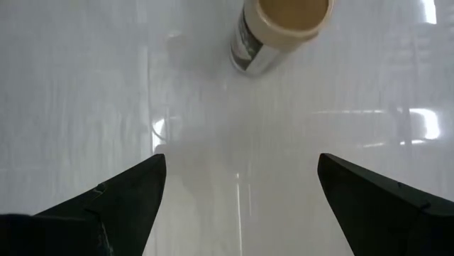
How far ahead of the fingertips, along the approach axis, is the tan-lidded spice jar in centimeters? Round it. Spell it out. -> seven centimetres
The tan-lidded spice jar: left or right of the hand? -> right
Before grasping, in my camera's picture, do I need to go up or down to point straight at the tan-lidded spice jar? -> up
